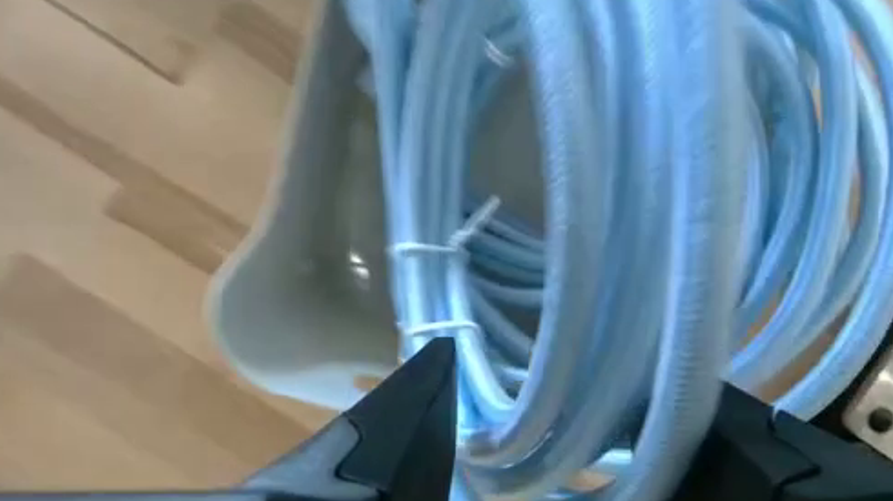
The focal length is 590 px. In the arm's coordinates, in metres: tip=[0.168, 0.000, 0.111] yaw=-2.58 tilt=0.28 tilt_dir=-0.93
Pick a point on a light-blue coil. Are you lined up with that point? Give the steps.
Light-blue coil: at (647, 217)
Going straight down, the gripper lands at: (553, 369)
Offset right in the picture ≈ 0.010 m
Offset up in the picture ≈ 0.028 m
Picture right, in the arm's axes = (cos(yaw), sin(yaw)) = (cos(-2.58), sin(-2.58)) = (-0.846, -0.533)
Picture up, in the arm's axes = (-sin(yaw), cos(yaw)) = (0.533, -0.846)
Move = offset right × picture right + offset up × picture up = 0.010 × (-0.846, -0.533) + 0.028 × (0.533, -0.846) = (0.006, -0.029) m
New position = tip + move = (0.168, 0.000) + (0.006, -0.029) = (0.174, -0.029) m
Length of the move = √(0.006² + (-0.029)²) = 0.030 m
Lined up (within 0.02 m)? 0.030 ≥ 0.02, so no
